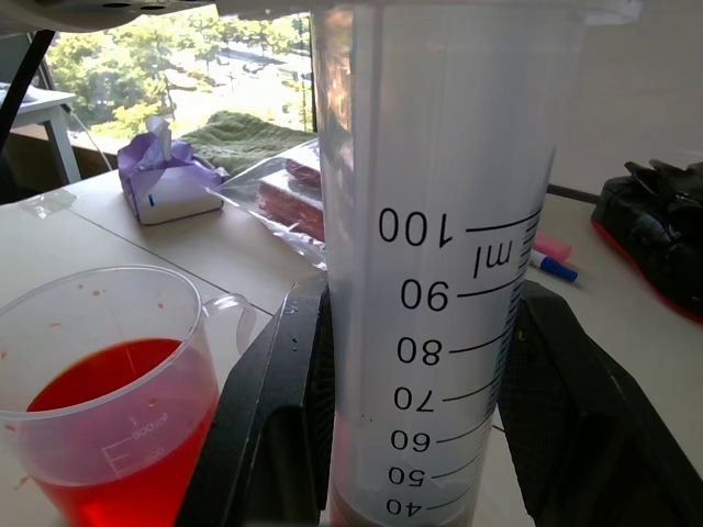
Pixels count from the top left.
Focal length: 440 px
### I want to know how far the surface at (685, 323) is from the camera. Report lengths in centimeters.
Looks like 33.6 centimeters.

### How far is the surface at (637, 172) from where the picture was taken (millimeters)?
Somewhere near 408 millimeters.

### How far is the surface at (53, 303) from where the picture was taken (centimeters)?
Looks like 20.7 centimeters.

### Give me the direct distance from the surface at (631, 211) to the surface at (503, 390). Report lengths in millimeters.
Looks like 386 millimeters.

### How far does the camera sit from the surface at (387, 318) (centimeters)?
Estimated at 6.6 centimeters.

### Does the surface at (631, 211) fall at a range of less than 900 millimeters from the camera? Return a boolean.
true

